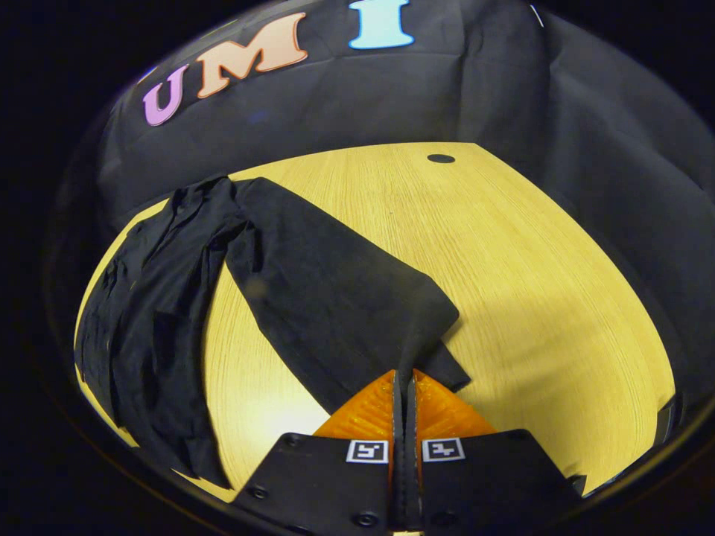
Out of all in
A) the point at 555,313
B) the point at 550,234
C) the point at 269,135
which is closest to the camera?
the point at 555,313

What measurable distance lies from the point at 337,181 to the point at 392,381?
0.352 m

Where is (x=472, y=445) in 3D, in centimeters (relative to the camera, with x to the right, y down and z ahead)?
(3.5, 6.6, 5.3)

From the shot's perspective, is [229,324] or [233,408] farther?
[229,324]

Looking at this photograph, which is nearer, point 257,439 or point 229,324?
point 257,439

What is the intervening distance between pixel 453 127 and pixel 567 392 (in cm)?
67.8

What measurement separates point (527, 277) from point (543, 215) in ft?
0.468

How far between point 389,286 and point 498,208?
201 millimetres

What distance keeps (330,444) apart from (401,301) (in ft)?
0.439

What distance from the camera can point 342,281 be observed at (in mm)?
210

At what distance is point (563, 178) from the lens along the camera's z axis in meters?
0.510

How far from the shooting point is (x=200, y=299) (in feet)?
0.729

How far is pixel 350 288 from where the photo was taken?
0.203m

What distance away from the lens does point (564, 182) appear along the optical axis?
0.511 m

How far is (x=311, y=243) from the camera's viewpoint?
0.832ft

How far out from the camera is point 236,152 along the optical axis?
62.3 cm

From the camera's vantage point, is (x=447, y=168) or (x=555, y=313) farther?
(x=447, y=168)

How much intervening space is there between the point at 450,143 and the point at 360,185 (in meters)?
0.343

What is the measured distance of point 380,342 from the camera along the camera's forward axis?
0.541 feet

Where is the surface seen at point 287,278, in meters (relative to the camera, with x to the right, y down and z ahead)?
(-0.065, 0.009, 0.223)

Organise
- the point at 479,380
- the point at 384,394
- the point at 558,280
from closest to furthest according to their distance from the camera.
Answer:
the point at 384,394
the point at 479,380
the point at 558,280

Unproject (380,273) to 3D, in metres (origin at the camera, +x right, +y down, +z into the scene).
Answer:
(0.019, 0.005, 0.206)

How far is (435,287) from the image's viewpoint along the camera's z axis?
18.2cm
